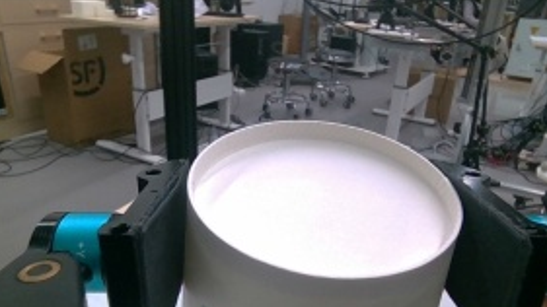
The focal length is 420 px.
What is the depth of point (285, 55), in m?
3.837
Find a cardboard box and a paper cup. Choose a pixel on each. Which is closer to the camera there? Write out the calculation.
Cardboard box: pixel (86, 84), depth ≈ 232.5 cm
Paper cup: pixel (326, 216), depth ≈ 7.9 cm
Comparison: 7.9 < 232.5
Closer to the camera: paper cup
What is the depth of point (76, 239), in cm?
7.9
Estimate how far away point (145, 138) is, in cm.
225.4
